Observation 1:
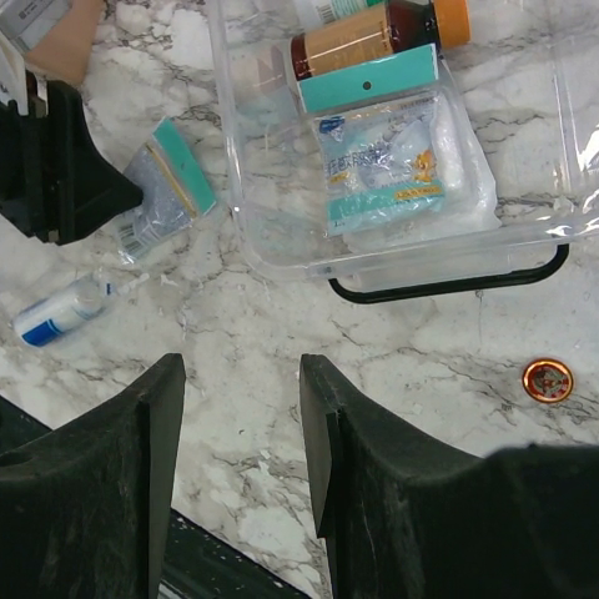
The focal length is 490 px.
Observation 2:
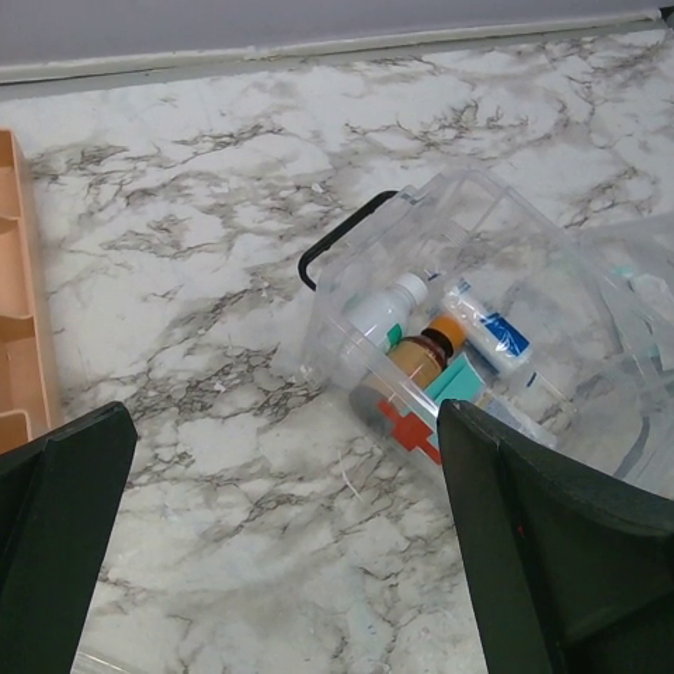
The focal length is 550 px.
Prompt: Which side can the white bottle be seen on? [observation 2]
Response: right

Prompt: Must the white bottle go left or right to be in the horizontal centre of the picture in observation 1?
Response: right

